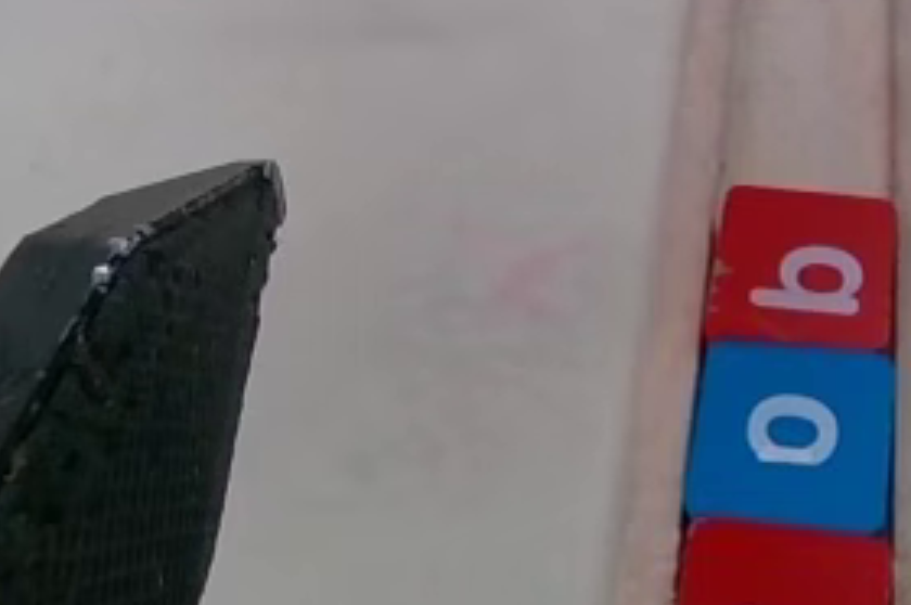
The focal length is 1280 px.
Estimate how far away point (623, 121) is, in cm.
25.2
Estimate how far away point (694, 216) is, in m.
0.233
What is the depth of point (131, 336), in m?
0.074
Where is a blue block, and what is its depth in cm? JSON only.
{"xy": [792, 417], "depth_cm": 20.3}
